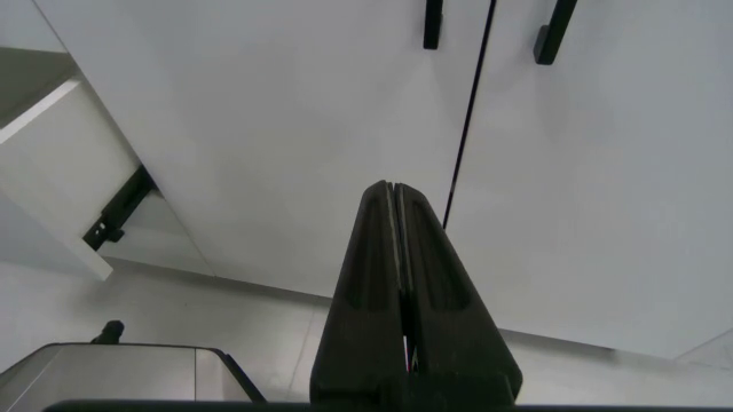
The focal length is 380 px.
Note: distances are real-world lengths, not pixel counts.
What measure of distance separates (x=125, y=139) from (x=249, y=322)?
34.5 cm

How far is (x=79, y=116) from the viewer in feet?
1.188

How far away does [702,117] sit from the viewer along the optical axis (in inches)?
10.08

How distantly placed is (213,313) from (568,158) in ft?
1.906

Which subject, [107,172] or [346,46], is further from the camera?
[107,172]

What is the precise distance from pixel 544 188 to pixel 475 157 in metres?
0.073

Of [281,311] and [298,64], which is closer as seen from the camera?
[298,64]

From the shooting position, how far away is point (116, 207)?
0.425 meters

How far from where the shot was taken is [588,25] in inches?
8.87

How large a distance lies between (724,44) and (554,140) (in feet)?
0.353

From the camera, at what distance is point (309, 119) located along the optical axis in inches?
12.81

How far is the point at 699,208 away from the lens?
321 mm

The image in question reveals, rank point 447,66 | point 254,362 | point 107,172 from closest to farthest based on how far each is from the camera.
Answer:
1. point 447,66
2. point 107,172
3. point 254,362

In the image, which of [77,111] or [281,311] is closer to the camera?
[77,111]

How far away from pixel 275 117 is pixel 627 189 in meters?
0.315

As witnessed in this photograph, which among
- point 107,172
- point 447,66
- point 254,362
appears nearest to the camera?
point 447,66

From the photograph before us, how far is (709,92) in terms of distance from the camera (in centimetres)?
24.2

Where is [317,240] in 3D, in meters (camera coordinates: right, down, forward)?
(-0.063, 0.050, 0.480)

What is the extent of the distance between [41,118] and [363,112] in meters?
0.294

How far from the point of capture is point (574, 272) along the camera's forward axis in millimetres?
430

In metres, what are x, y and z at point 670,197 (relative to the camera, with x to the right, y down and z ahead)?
(0.263, -0.004, 0.317)

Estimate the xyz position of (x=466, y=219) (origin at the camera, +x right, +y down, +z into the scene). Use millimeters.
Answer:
(106, 17, 391)

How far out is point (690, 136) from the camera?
0.269 metres
